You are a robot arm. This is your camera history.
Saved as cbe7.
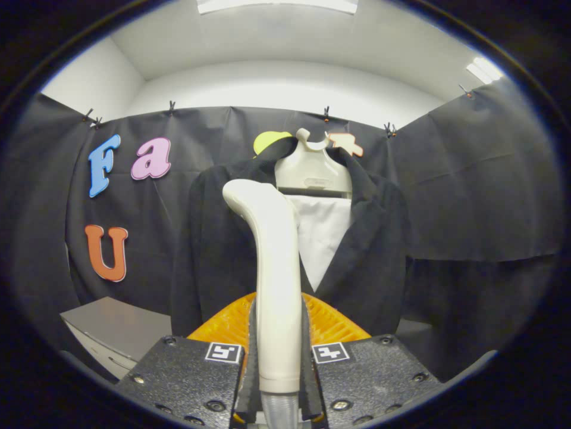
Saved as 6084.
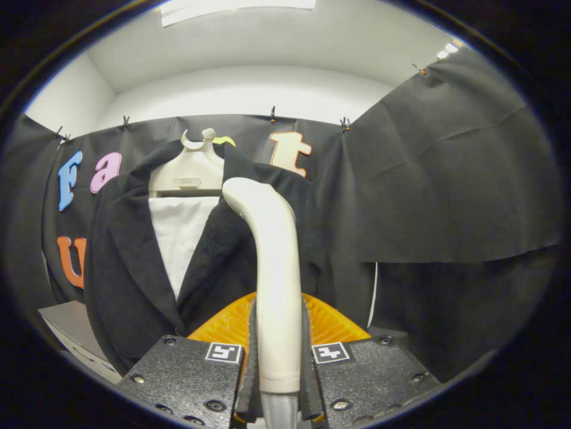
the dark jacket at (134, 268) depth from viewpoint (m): 0.17
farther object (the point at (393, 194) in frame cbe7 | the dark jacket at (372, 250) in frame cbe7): point at (393, 194) in frame cbe7
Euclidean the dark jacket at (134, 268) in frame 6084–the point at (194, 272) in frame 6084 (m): 0.09
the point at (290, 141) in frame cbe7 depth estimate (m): 0.34
